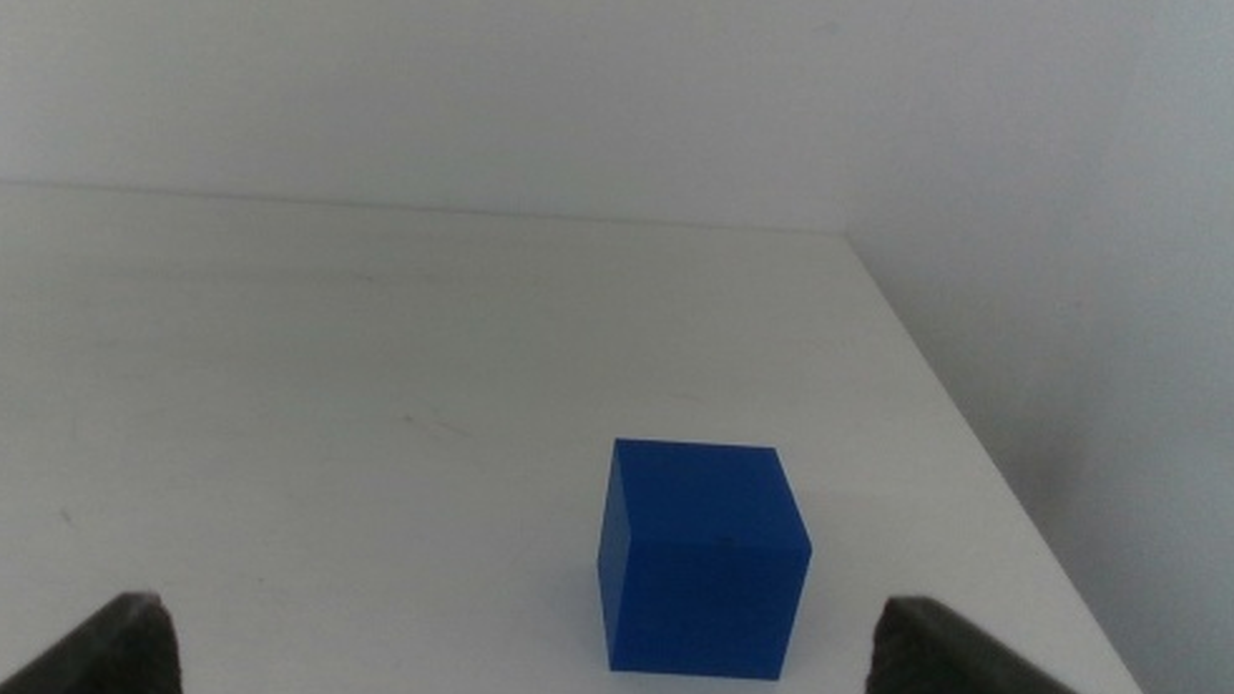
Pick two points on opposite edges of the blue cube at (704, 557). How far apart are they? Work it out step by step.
True size ≈ 6.9 cm
Opposite edges: (697, 673), (711, 445)
Apparent size = √((711 − 697)² + (673 − 445)²) = 228 px
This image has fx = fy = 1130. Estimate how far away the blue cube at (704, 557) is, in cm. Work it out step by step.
Distance from the camera = focal length × true size ÷ apparent size = 1130 × 6.9 ÷ 228 = 34.2 cm
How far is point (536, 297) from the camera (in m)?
0.563
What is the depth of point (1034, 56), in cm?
61.0
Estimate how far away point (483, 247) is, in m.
0.612
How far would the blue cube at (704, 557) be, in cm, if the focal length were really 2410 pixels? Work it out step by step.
Distance from the camera = focal length × true size ÷ apparent size = 2410 × 6.9 ÷ 228 = 72.9 cm
